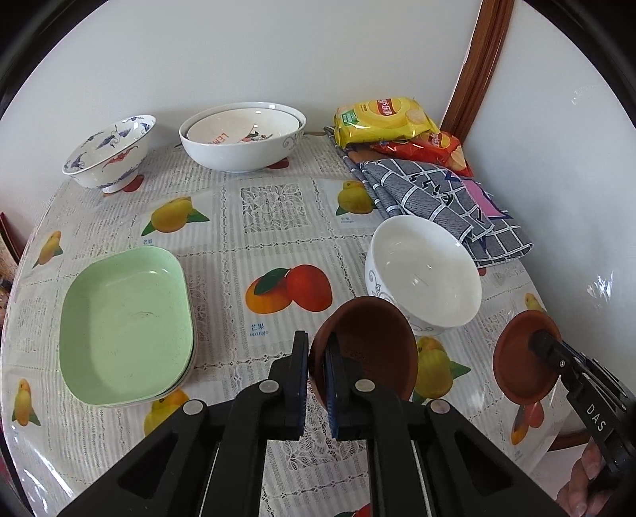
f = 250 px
camera to the surface at (x=481, y=428) distance pls
A rough figure will do.
0.18 m.
Estimate the distance between the camera and the surface at (x=343, y=296). A rough figure will do.
0.24 m.
Now determine: the surface at (x=374, y=358) or the surface at (x=516, y=242), which is farther from the camera?
The surface at (x=516, y=242).
